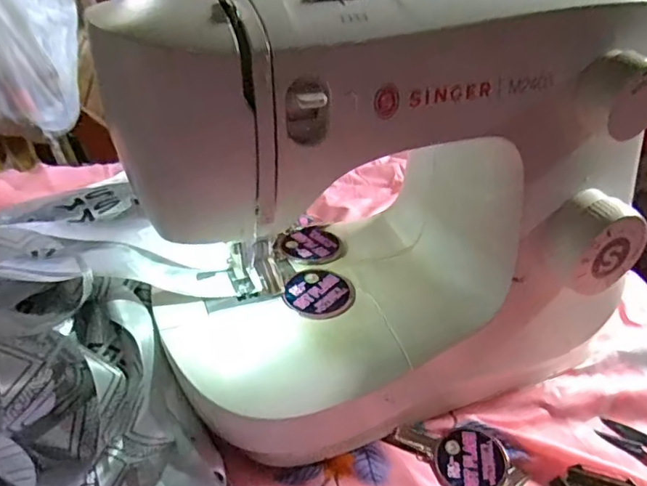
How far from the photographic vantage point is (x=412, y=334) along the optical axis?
35.7 cm

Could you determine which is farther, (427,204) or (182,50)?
(427,204)

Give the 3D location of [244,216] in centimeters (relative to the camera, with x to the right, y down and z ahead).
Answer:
(-4.4, -1.4, 30.7)

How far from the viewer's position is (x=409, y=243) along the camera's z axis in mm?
424

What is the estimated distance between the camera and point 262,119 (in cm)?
26.6

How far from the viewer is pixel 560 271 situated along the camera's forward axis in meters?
0.355

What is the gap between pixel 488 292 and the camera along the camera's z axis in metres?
0.362

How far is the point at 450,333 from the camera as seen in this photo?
1.154 ft

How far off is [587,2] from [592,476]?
29.6 centimetres

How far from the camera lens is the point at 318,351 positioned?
344 mm

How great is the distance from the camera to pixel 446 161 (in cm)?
38.5

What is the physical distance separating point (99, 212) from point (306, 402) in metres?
0.218

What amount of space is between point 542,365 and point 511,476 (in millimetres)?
102

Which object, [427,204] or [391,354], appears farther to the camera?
[427,204]

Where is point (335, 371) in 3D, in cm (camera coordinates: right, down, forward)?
(0.8, 8.2, 33.5)

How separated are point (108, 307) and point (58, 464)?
0.338 ft

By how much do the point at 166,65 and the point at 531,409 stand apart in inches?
13.30

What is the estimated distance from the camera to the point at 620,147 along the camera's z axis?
363mm

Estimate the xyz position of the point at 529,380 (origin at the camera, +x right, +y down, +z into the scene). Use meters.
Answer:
(0.165, 0.110, 0.412)

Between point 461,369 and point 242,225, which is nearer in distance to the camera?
point 242,225

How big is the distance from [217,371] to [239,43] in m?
0.187

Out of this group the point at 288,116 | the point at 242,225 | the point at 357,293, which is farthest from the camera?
the point at 357,293

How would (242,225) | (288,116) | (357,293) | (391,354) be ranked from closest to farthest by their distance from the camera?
(288,116)
(242,225)
(391,354)
(357,293)
